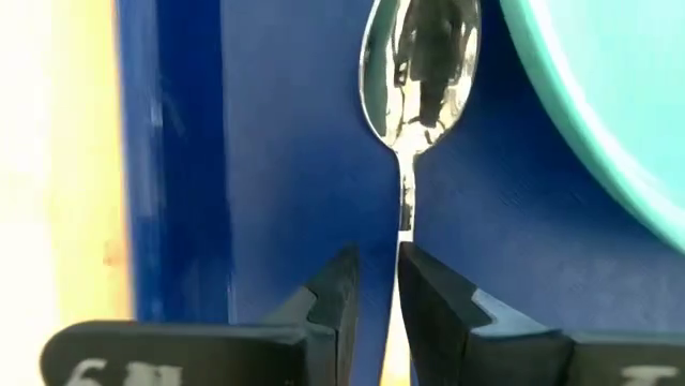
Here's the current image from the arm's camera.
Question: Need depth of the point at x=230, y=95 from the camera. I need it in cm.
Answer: Approximately 10.7 cm.

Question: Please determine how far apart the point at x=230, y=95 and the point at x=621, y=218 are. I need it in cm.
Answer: Approximately 13.3 cm.

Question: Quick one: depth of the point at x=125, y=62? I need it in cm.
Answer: Approximately 9.0 cm.

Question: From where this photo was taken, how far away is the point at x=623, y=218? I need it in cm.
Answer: Approximately 11.4 cm.

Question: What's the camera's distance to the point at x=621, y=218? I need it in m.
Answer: Approximately 0.114 m.

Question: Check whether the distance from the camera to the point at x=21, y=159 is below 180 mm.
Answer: Yes.

